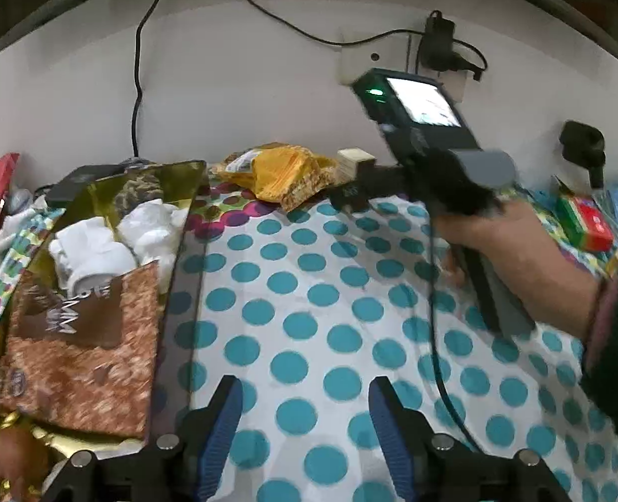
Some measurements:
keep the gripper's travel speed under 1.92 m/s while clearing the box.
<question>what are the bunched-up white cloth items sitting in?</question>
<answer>the gold-lined box on the left</answer>
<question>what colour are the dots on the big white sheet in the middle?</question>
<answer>teal</answer>
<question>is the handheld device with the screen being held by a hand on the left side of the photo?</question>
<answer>no, the hand holding it is on the right side.</answer>
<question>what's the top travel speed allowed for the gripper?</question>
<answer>1.92 m/s</answer>
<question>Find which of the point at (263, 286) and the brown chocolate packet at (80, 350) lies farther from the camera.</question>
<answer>the point at (263, 286)</answer>
